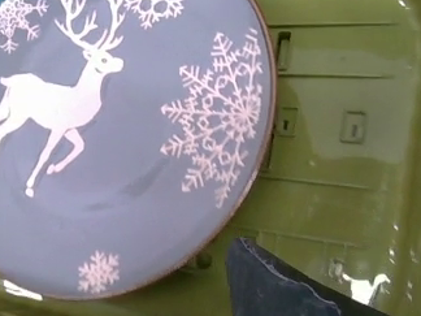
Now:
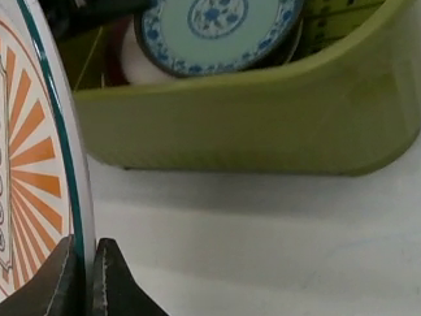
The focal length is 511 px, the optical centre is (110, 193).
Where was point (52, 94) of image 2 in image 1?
moved
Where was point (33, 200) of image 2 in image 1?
out of view
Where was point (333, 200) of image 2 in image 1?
out of view
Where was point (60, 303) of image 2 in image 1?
on the gripper
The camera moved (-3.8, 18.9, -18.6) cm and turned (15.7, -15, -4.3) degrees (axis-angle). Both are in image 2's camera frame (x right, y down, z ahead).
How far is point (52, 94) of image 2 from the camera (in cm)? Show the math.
Match in image 1: it moved, so can't triangulate
Estimated depth ≈ 13.1 cm
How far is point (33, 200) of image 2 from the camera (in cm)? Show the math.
Match in image 1: out of view, so can't triangulate
Estimated depth ≈ 18.7 cm
